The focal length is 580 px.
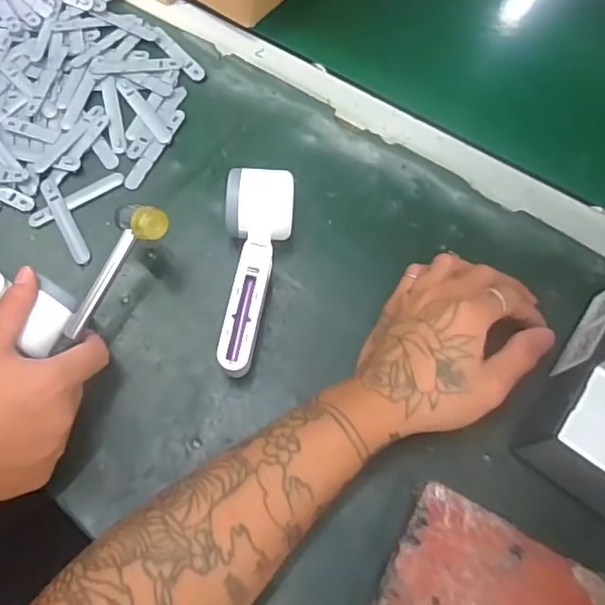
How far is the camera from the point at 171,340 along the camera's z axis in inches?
18.84

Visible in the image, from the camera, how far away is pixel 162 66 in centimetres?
55.3

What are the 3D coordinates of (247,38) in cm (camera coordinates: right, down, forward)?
(-6.0, -28.5, 58.3)

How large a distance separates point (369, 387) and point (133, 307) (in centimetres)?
20.1

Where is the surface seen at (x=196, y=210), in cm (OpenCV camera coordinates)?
(-9.9, -8.4, 51.4)

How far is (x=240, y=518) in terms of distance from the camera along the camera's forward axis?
0.38 m

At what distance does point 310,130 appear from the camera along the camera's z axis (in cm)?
53.5

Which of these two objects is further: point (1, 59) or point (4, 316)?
point (1, 59)

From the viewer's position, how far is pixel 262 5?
0.54 metres

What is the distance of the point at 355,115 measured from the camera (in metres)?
0.55

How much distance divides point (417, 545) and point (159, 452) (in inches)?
7.15

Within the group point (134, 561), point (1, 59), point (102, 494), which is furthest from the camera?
point (1, 59)

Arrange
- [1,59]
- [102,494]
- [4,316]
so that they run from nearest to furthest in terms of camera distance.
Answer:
[4,316] → [102,494] → [1,59]

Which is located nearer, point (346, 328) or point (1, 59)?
point (346, 328)

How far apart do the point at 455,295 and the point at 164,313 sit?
8.90 inches

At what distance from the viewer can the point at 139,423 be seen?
45.3 centimetres

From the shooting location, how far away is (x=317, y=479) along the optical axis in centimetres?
40.0

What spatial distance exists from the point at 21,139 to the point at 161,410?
0.30m

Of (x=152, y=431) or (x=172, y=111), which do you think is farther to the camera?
(x=172, y=111)

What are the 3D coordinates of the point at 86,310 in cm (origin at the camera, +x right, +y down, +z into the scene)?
(-16.4, 0.6, 42.3)

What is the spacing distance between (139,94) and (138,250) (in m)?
0.17

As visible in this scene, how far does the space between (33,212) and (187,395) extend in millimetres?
220

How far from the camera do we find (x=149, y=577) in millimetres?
357
